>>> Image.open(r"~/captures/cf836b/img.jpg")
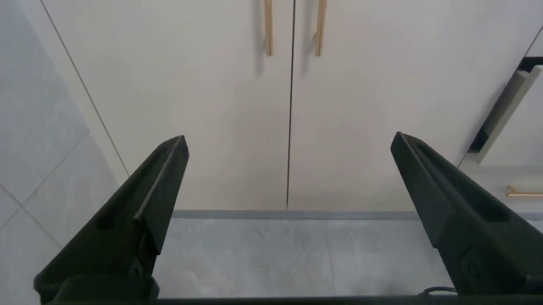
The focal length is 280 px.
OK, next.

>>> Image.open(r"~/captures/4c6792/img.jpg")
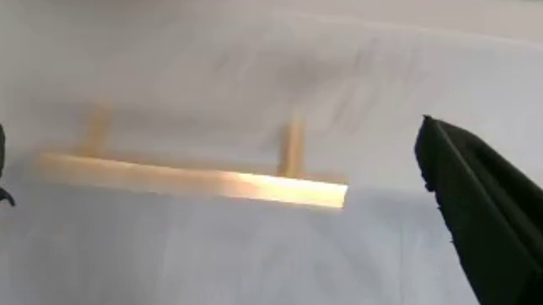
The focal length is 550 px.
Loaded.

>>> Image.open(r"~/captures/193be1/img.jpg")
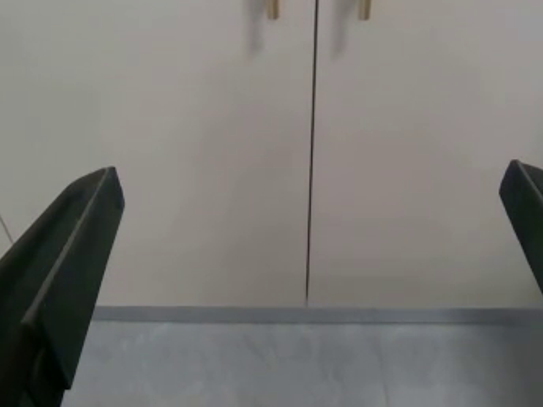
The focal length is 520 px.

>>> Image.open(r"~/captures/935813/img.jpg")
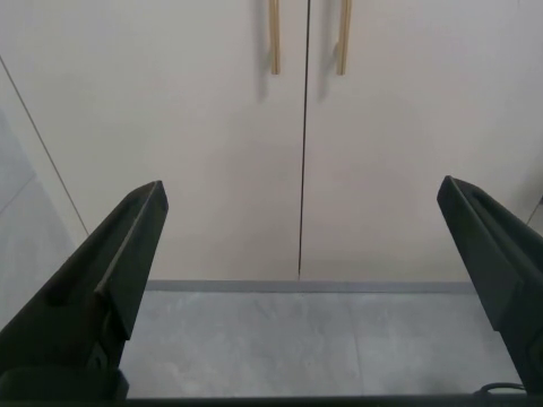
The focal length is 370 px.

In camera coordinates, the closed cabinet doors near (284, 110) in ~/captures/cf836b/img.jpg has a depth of 20.8 inches.
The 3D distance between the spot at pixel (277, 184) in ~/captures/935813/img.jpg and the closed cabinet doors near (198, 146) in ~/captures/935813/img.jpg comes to 5.3 inches.
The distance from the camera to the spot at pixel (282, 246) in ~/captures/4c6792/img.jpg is 26.2 inches.
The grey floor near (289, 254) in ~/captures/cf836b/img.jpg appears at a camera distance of 30.0 inches.
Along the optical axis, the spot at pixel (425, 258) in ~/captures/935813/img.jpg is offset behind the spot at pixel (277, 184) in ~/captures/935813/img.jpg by 4.5 inches.
